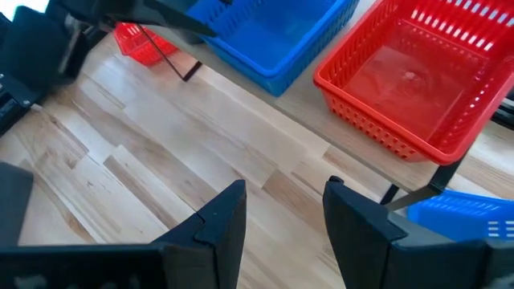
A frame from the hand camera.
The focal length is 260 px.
lateral/vertical alignment correction for the red basket located at (418, 89)
0.132 m right and 0.021 m up, roughly.
